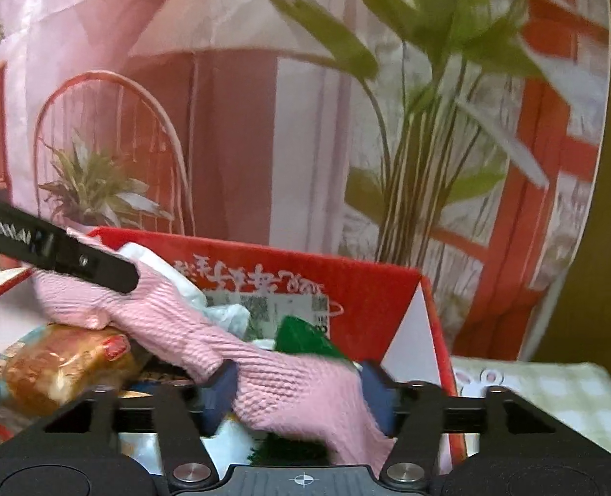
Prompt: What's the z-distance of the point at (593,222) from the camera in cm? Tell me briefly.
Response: Depth: 34.6 cm.

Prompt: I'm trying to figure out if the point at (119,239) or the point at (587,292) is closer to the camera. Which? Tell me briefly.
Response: Should be the point at (119,239).

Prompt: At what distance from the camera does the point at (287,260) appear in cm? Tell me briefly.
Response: Roughly 29.3 cm from the viewpoint.

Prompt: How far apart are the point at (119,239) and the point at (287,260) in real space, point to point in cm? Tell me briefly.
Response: My estimate is 16.8 cm.

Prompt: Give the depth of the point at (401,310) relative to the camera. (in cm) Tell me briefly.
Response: 28.8 cm or so.

